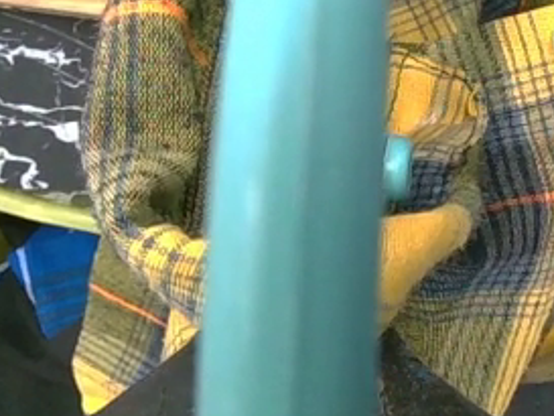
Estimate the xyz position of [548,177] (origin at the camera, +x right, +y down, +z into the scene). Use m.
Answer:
(0.063, -0.007, 0.181)

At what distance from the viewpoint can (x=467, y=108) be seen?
0.176 metres

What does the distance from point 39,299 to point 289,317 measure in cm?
36.6

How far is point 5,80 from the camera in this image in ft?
1.729

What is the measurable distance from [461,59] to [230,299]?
0.132m

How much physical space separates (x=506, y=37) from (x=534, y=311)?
6.6cm

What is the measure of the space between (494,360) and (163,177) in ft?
0.363

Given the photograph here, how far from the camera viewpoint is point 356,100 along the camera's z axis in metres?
0.061

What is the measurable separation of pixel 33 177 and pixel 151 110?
43.1 cm

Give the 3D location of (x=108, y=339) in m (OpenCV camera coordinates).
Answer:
(-0.066, 0.052, 0.317)

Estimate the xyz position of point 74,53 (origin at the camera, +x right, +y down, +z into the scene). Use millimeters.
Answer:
(-128, -97, 510)

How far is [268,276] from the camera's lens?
0.057 metres

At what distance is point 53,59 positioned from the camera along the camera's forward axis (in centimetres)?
51.5

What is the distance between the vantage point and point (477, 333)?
0.191 m

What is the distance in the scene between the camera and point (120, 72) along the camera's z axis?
4.65 inches

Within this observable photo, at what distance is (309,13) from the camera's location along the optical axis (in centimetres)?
6.0

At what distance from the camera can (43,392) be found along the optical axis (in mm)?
409
